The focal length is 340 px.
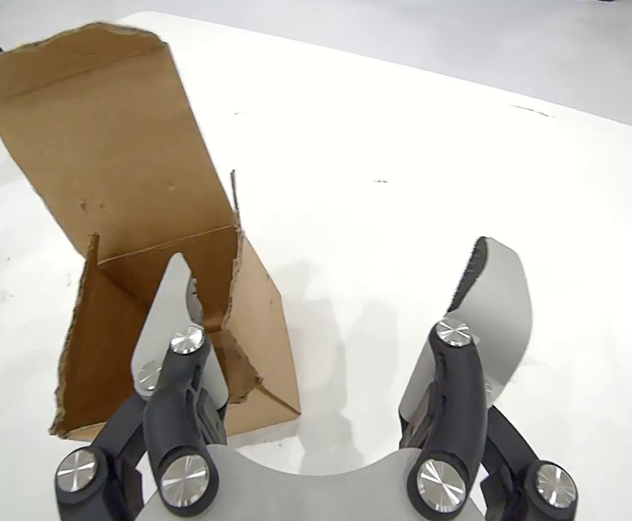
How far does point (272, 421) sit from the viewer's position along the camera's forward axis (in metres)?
0.190

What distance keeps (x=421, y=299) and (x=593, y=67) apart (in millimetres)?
1646

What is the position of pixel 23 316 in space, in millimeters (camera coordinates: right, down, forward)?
(-229, 45, 266)

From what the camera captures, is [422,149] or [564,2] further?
[564,2]

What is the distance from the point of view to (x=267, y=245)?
0.852 feet

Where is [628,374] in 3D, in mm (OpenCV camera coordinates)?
(167, 63, 174)

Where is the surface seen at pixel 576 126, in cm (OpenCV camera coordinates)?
(21.0, -10.7, 26.5)

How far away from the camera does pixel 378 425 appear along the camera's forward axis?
186 millimetres

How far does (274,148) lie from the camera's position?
31.2 centimetres

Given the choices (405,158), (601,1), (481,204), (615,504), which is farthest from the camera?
(601,1)

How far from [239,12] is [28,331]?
2250mm

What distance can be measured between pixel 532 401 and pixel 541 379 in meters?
0.013

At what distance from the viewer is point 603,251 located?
210mm

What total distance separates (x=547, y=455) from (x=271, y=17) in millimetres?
2243

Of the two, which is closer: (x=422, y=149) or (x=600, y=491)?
(x=600, y=491)

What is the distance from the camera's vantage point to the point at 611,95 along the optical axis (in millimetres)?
1163

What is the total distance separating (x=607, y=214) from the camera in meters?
0.223

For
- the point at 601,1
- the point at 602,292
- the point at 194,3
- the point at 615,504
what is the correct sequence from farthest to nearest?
1. the point at 194,3
2. the point at 601,1
3. the point at 602,292
4. the point at 615,504

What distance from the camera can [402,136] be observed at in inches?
11.50

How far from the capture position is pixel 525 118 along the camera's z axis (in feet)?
0.914

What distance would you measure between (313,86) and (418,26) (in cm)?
160.7

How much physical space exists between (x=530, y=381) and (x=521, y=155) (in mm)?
172
